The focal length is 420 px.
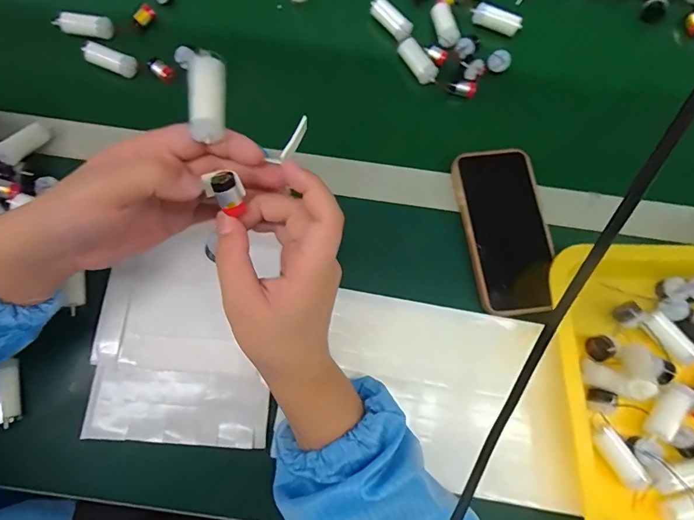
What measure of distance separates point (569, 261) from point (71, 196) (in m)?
0.381

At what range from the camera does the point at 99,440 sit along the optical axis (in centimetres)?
32.9

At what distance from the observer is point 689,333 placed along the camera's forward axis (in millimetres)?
387

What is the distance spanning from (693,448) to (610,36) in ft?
1.611

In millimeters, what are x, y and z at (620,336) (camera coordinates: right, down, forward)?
(242, 69, 390)

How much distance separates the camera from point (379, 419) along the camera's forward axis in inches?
11.43

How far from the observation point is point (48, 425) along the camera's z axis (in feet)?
1.067

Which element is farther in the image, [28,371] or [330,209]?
[28,371]

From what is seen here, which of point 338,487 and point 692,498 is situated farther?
point 692,498

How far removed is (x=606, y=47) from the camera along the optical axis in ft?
1.882

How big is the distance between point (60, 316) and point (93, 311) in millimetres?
25

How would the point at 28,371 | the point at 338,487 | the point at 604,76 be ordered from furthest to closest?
the point at 604,76 → the point at 28,371 → the point at 338,487

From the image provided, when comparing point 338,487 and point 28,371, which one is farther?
point 28,371

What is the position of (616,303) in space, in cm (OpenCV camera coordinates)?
(24.3, 4.0, 39.8)

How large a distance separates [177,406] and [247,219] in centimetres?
19.1

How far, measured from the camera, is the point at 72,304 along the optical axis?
348 mm

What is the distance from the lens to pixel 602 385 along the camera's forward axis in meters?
0.365

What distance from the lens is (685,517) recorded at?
344 millimetres

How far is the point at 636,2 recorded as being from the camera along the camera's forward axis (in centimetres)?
53.7

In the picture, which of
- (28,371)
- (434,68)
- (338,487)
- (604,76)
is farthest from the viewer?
(604,76)

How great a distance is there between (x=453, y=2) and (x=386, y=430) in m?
0.464

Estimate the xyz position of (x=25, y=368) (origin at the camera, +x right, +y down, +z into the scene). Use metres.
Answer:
(-0.274, 0.093, 0.333)

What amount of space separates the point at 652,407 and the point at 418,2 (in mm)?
479
